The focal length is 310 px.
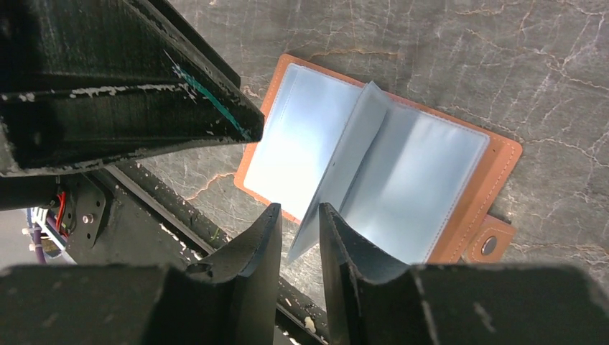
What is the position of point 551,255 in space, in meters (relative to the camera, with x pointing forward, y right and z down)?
(0.158, 0.128, 0.042)

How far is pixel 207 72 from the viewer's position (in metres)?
0.107

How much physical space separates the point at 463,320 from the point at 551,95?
175 mm

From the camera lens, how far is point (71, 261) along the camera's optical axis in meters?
0.353

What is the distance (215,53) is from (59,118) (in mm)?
83

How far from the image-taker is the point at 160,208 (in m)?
0.303

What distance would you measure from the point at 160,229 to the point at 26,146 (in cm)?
21.5

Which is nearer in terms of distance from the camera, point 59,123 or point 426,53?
point 59,123

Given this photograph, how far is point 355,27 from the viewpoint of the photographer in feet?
0.650

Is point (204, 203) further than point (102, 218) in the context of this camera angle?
No

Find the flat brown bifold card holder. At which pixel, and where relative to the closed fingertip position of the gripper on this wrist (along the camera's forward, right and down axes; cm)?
[496,180], offset (1.4, 10.4, -1.3)

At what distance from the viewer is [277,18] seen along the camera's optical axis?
0.223 meters

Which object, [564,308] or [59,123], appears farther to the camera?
[59,123]

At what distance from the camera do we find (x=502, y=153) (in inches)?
6.35

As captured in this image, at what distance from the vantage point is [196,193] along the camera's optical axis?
10.51 inches

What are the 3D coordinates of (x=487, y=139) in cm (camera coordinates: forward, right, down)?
(16.3, 9.8, -1.8)

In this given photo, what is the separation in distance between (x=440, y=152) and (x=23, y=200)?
0.389 metres

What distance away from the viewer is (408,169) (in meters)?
0.185
